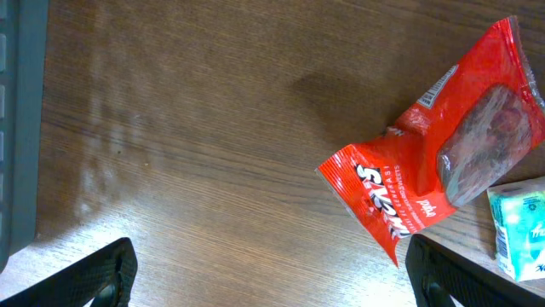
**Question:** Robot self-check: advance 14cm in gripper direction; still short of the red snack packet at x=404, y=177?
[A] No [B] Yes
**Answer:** [A] No

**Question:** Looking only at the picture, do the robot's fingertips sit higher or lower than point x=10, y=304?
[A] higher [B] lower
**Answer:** [A] higher

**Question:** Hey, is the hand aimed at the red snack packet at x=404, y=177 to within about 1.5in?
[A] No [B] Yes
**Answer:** [A] No

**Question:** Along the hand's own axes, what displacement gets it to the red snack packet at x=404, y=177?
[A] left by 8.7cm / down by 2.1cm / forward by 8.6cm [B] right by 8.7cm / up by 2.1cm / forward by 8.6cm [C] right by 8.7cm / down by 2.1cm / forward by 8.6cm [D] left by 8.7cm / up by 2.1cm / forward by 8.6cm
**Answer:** [C] right by 8.7cm / down by 2.1cm / forward by 8.6cm

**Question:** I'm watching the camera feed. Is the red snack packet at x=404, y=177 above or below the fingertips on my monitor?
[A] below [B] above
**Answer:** [B] above

